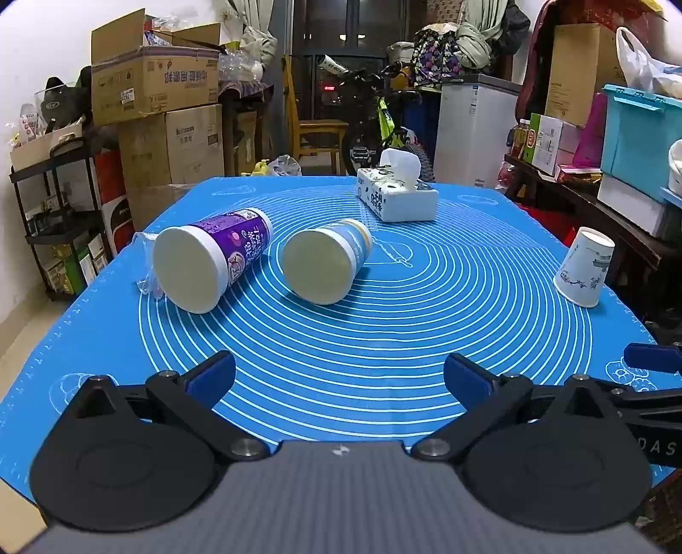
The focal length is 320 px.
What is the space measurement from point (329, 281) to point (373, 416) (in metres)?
0.121

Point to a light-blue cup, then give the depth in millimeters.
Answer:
(326,260), 261 millimeters

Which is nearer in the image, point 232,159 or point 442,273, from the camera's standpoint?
point 442,273

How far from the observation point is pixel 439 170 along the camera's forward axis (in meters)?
1.871

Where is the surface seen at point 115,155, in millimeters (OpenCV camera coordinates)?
(-806, -435, 860)

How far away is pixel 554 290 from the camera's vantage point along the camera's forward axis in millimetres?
314

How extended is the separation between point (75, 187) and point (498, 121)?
1.804 meters

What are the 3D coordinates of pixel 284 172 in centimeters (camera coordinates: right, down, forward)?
(-34.1, -61.9, 177.9)

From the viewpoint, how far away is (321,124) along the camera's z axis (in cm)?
201.4

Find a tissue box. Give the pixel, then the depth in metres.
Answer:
(397, 196), 0.427 metres

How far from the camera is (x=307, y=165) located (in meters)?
2.472

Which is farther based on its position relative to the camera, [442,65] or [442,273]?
[442,65]

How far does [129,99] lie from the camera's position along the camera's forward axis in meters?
0.669

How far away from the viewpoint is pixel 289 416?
18.3 cm

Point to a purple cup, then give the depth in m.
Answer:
(209, 260), 0.231 m

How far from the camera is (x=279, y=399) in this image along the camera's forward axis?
0.194 meters

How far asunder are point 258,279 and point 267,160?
1779mm

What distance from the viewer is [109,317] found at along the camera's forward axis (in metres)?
0.245

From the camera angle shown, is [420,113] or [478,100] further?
[420,113]

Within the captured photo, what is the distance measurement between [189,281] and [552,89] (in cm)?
132.3
